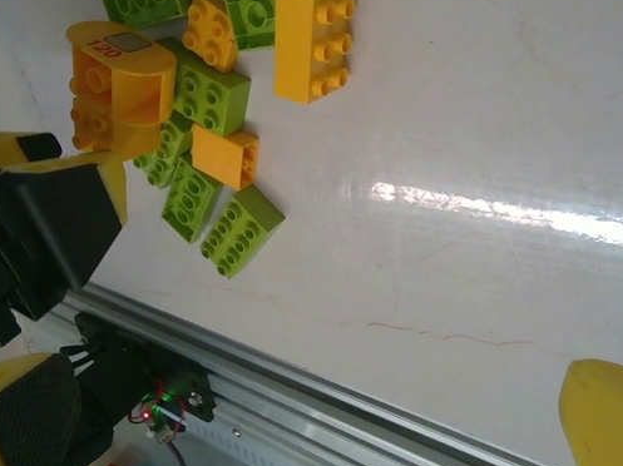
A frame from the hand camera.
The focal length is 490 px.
<question>What is the lateral distance, with direction, from the gripper tips to the orange lego at (x=314, y=10)? A rough figure will do.</question>
<answer>Around 1 mm left.</answer>
<question>Is the orange-yellow brick at (x=227, y=158) at a distance of less than 300 mm from the tips of the gripper fingers?</question>
<answer>Yes</answer>
<question>Is the lime green brick at (x=250, y=219) to the gripper's left or to its right?</question>
<answer>Left!</answer>
<question>After going 100 mm forward, am I still short of the lime green brick at (x=250, y=219)?</question>
<answer>Yes</answer>
<question>Looking at the wrist feed, should the fingers be moved up or down to point at the orange lego at (x=314, y=10)?</question>
<answer>It's up.</answer>
